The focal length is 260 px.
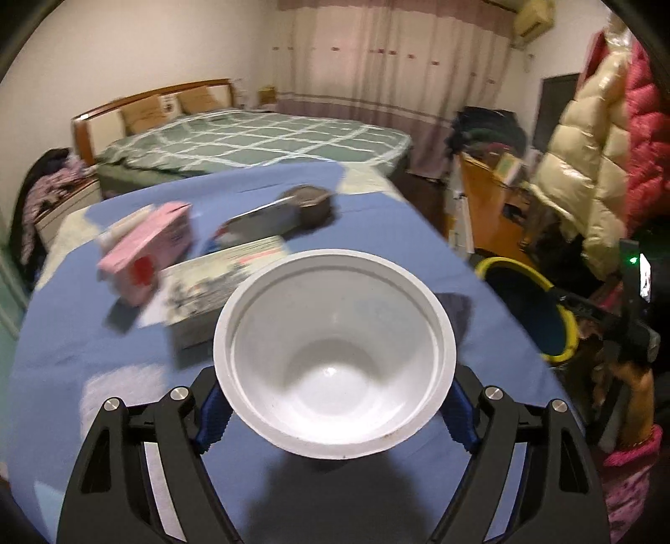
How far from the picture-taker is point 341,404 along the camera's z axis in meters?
0.103

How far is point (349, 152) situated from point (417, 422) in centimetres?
134.6

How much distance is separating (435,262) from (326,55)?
3338 millimetres

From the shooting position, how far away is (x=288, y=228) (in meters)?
0.308

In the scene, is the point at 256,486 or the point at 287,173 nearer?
the point at 256,486

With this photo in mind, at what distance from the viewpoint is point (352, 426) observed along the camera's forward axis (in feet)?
0.305

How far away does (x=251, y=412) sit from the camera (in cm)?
6.9

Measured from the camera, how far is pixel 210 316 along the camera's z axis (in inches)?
7.10

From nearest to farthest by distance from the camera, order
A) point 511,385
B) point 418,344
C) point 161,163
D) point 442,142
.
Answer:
point 418,344, point 511,385, point 161,163, point 442,142

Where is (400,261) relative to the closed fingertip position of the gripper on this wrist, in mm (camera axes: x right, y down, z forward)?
(80, -51, 164)

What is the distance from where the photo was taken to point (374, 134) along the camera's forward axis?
1735 mm

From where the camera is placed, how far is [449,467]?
0.433 ft

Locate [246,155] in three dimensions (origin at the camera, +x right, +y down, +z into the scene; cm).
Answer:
(-42.5, -59.6, 112.9)

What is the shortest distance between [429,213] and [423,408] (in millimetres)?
2318

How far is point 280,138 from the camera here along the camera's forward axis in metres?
1.434

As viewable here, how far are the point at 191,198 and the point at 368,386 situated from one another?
0.390 meters

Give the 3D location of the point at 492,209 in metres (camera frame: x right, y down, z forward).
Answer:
(0.704, -0.294, 0.949)

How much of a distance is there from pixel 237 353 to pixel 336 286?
49 mm

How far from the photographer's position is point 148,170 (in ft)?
3.494

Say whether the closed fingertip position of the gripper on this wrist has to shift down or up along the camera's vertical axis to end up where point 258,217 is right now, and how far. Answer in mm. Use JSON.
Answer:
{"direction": "up", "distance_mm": 101}

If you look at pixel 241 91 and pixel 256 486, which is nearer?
pixel 256 486

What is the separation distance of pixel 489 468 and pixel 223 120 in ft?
8.666

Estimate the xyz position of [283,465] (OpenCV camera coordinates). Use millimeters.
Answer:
(-31, 122, 131)

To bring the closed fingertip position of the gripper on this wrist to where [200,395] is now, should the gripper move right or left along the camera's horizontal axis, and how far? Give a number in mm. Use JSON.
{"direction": "left", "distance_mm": 45}

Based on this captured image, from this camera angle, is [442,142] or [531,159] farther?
[442,142]

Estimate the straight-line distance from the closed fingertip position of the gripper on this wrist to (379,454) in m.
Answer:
0.092

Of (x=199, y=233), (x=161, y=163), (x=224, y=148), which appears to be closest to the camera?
(x=199, y=233)
